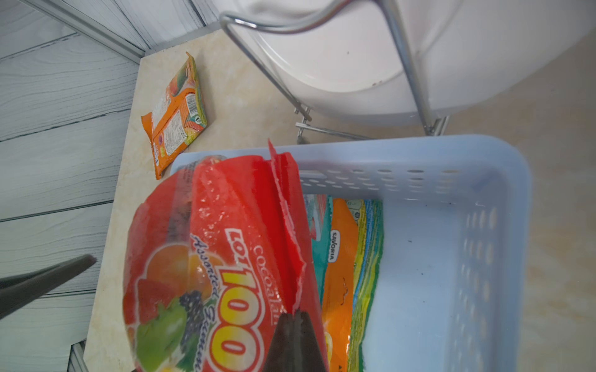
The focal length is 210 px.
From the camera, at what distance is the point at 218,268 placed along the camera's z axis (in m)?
0.10

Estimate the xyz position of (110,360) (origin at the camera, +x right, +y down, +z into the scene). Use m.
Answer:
(-0.378, 0.309, 0.427)

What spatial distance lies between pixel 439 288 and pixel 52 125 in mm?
715

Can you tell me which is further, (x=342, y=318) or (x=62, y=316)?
(x=62, y=316)

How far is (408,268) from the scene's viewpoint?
15.7 cm

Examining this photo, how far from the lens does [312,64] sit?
0.350 feet

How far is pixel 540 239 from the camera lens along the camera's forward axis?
0.12 meters

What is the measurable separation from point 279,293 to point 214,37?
39.6 cm

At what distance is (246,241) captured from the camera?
3.81 inches

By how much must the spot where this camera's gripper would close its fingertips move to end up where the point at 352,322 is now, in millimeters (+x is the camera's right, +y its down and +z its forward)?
(43, 37, 62)

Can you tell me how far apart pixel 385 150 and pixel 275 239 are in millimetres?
68

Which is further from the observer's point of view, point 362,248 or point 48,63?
point 48,63

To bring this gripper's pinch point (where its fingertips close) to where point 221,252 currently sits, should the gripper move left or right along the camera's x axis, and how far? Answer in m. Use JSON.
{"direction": "left", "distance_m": 0.036}

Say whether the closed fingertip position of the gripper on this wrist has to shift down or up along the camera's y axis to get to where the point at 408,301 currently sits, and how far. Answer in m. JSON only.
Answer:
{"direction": "down", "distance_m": 0.021}

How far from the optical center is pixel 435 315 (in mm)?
146

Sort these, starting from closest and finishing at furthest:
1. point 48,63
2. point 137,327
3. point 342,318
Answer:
1. point 137,327
2. point 342,318
3. point 48,63

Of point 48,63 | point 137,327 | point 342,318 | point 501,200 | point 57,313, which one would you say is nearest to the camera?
point 501,200

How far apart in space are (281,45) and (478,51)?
8.3 cm

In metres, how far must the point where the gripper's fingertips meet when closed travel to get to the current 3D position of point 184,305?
0.07

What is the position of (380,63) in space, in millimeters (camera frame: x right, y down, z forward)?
(36, -53, 88)

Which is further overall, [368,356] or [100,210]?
[100,210]

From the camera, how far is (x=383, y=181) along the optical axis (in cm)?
12.9

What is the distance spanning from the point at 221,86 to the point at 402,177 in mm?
298

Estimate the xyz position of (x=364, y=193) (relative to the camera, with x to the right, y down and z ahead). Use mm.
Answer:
(54, -3, 160)

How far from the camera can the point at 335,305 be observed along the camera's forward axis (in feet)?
0.51

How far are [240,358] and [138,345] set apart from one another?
0.251ft

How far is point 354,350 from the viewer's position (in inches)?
6.26
